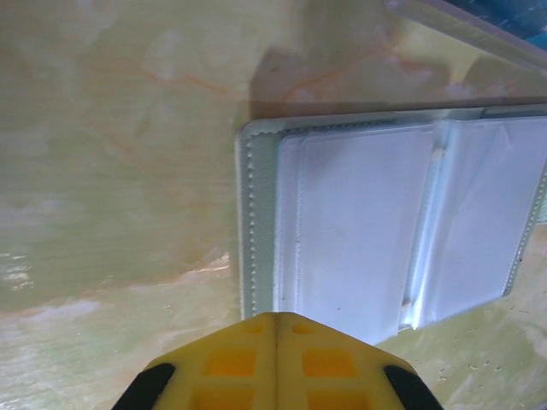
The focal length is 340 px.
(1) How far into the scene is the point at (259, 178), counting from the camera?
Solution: The point at (259, 178) sits about 9.7 centimeters away.
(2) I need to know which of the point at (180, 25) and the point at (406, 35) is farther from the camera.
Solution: The point at (406, 35), it's more distant.
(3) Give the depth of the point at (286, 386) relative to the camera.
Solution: It's 5.8 centimeters away.
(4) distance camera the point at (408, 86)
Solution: It's 11.7 centimeters away.
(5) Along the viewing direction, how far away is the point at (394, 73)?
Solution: Maybe 11.2 centimeters.
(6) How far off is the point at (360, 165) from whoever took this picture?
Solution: Around 10.9 centimeters.
